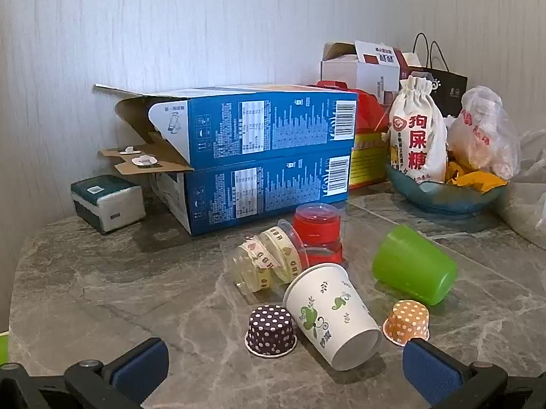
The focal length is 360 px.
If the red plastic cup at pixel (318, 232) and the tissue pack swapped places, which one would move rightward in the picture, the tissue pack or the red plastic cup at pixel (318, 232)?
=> the tissue pack
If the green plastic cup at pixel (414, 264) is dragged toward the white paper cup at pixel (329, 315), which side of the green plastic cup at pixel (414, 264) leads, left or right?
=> left
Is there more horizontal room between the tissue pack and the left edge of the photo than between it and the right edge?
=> no
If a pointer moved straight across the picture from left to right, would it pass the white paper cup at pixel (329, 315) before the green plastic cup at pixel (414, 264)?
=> yes
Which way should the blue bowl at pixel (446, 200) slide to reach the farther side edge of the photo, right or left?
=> left
